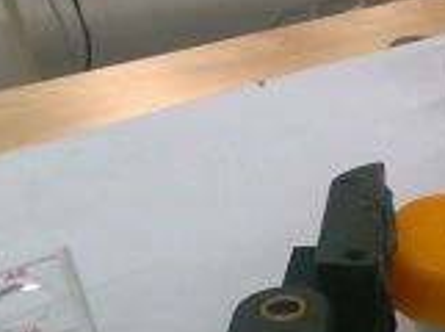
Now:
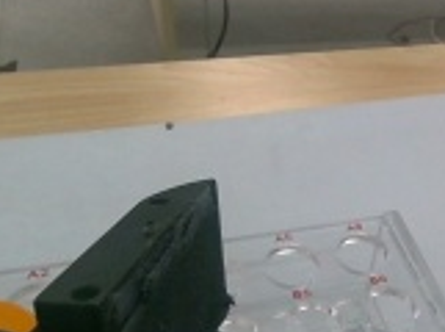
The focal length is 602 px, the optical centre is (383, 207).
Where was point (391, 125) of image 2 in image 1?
[173, 134]
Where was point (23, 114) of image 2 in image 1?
out of view
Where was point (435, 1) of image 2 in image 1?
out of view
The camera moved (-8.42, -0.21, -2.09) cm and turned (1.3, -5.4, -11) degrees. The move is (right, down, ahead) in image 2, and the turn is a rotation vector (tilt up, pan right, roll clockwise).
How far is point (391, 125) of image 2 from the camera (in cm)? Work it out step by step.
Match in image 1: (173, 134)
Lens distortion: small
With the camera's turn undone = (173, 134) rotated by (-1.3, 5.4, 11) degrees = (251, 117)
Shift in x = 251 - 391 = -140 px
Pixels from centre = 251 - 383 = -132 px
Depth = (focal length * move right - pixels from centre * move ahead) / shift = (602 * (-8.42) - (-132) * (-2.09)) / (-140) = (-5068.84 - 275.88) / (-140) = -5344.72 / (-140) = 38.2 cm
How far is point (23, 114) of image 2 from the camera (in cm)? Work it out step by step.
Match in image 1: out of view, so can't triangulate
Depth ~ 36.3 cm
